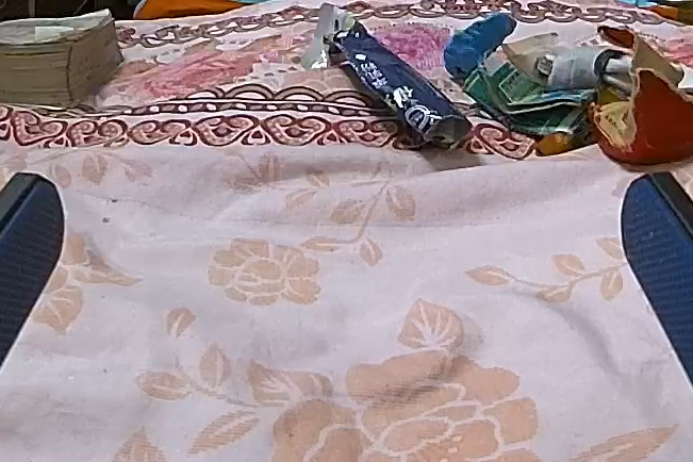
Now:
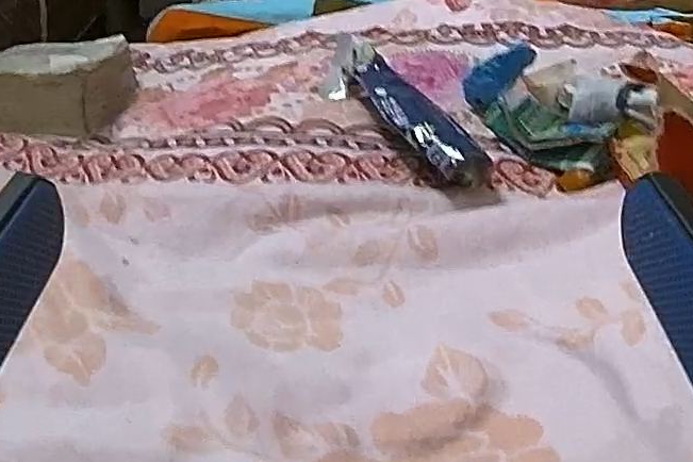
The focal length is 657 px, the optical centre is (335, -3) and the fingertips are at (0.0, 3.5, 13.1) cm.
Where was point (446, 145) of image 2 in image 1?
[424, 107]
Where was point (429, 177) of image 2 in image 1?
[408, 140]
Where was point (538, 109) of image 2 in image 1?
[517, 75]
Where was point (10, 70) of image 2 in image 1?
out of view
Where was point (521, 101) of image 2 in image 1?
[500, 68]
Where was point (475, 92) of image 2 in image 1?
[455, 60]
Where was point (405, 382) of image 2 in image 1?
[381, 335]
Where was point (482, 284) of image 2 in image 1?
[460, 242]
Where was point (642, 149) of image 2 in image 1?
[620, 112]
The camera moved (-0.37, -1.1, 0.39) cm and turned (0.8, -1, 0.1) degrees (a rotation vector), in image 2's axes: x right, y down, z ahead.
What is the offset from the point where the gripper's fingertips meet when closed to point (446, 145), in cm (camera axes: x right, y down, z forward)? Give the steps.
Same point in image 1: (424, 107)
Lens distortion: too large to triangulate
Depth ≈ 25.4 cm
Right of the camera ≈ 4.4 cm
Down from the camera ≈ 5.9 cm
From the fingertips = (right, down, depth) − fingertips = (4.4, 5.9, 25.4) − (0.0, 3.5, 13.1) = (4.4, 2.4, 12.3) cm
Would closing now pinch that exact spot? no
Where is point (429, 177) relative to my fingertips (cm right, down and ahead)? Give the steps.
Same point in image 1: (408, 140)
Lens distortion: too large to triangulate
Depth ≈ 27.2 cm
Right of the camera ≈ 4.0 cm
Down from the camera ≈ 7.7 cm
From the fingertips = (right, down, depth) − fingertips = (4.0, 7.7, 27.2) − (0.0, 3.5, 13.1) = (4.0, 4.2, 14.1) cm
Would closing now pinch that exact spot? no
